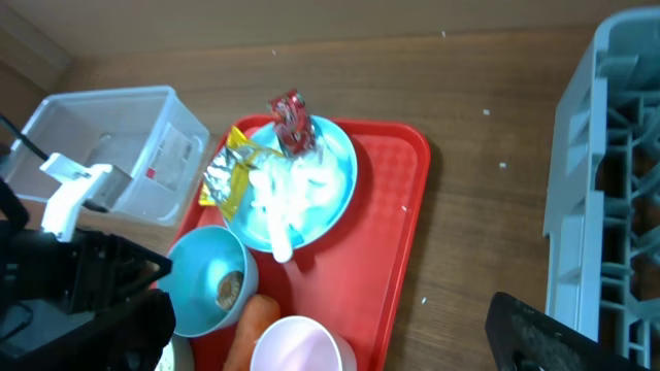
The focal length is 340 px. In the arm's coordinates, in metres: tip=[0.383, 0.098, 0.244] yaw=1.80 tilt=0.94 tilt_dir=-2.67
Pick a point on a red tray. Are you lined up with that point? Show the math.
Red tray: pixel (335, 287)
Going straight down, the gripper lands at: (413, 341)
Gap right in the image ≈ -0.076 m
Gap up in the image ≈ 0.054 m
Image right, in the arm's axes = (cos(yaw), sin(yaw)) = (cos(1.80), sin(1.80)) = (-0.227, 0.974)
Image up, in the arm's axes = (-sin(yaw), cos(yaw)) = (-0.974, -0.227)
Move = gap right × image right + gap up × image up = -0.076 × (-0.227, 0.974) + 0.054 × (-0.974, -0.227) = (-0.035, -0.086) m
Target = tip + move = (0.383, 0.098) + (-0.035, -0.086) = (0.348, 0.012) m
Distance to move = √((-0.035)² + (-0.086)²) = 0.093 m
Lined up (within 0.02 m)? 0.093 ≥ 0.02, so no
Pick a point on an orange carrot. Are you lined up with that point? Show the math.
Orange carrot: pixel (260, 315)
Going straight down, the gripper lands at: (413, 341)
Gap right in the image ≈ -0.143 m
Gap up in the image ≈ 0.023 m
Image right, in the arm's axes = (cos(yaw), sin(yaw)) = (cos(1.80), sin(1.80)) = (-0.227, 0.974)
Image up, in the arm's axes = (-sin(yaw), cos(yaw)) = (-0.974, -0.227)
Move = gap right × image right + gap up × image up = -0.143 × (-0.227, 0.974) + 0.023 × (-0.974, -0.227) = (0.010, -0.145) m
Target = tip + move = (0.383, 0.098) + (0.010, -0.145) = (0.393, -0.047) m
Distance to move = √(0.010² + (-0.145)²) = 0.145 m
Lined up (within 0.02 m)? 0.145 ≥ 0.02, so no
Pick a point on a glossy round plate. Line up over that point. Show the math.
Glossy round plate: pixel (249, 227)
Going straight down, the gripper lands at: (413, 341)
Gap right in the image ≈ -0.186 m
Gap up in the image ≈ 0.131 m
Image right, in the arm's axes = (cos(yaw), sin(yaw)) = (cos(1.80), sin(1.80)) = (-0.227, 0.974)
Image up, in the arm's axes = (-sin(yaw), cos(yaw)) = (-0.974, -0.227)
Move = gap right × image right + gap up × image up = -0.186 × (-0.227, 0.974) + 0.131 × (-0.974, -0.227) = (-0.085, -0.211) m
Target = tip + move = (0.383, 0.098) + (-0.085, -0.211) = (0.298, -0.113) m
Distance to move = √((-0.085)² + (-0.211)²) = 0.227 m
Already lined up (within 0.02 m)? 0.227 ≥ 0.02, so no
